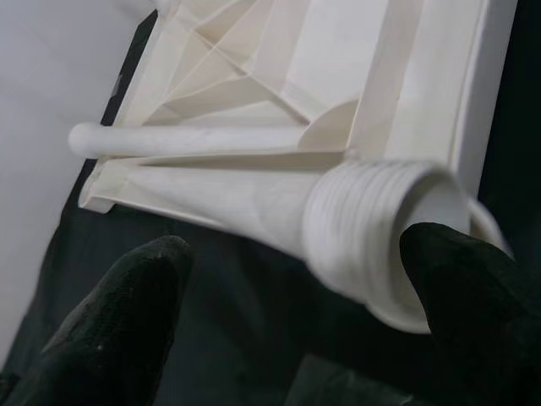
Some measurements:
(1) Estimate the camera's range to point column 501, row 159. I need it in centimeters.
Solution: 15.3 cm
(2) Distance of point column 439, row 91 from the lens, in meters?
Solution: 0.154 m
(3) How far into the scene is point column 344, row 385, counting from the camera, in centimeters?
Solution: 15.5 cm
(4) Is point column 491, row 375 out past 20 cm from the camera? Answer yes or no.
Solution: No
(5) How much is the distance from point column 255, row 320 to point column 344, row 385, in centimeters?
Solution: 6.7 cm
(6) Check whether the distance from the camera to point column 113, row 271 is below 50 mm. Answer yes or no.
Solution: No
